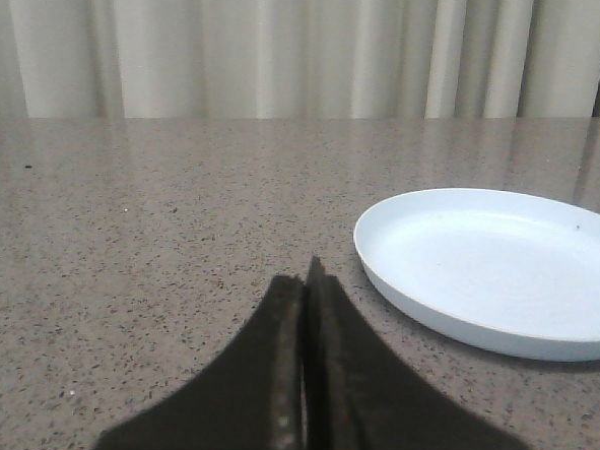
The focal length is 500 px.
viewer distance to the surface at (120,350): 0.246 meters.
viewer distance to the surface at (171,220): 0.381 meters.
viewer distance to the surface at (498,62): 0.687 meters.
